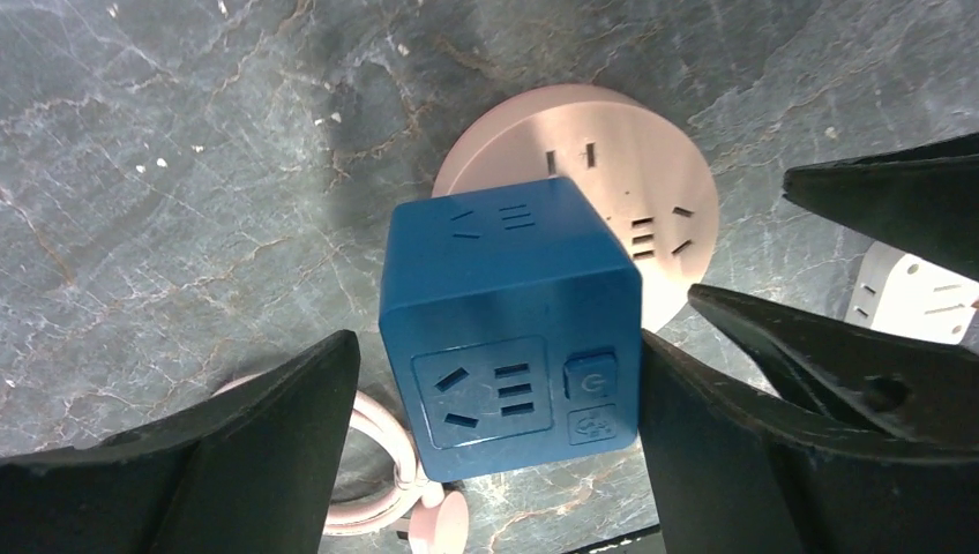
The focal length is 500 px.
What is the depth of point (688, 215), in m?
0.169
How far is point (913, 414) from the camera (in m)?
0.090
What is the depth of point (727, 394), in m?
0.095
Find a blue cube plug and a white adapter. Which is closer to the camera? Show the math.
Blue cube plug: at (512, 285), depth ≈ 10.6 cm
White adapter: at (573, 132), depth ≈ 15.0 cm
Compare the depths: 10.6 < 15.0
Closer: blue cube plug
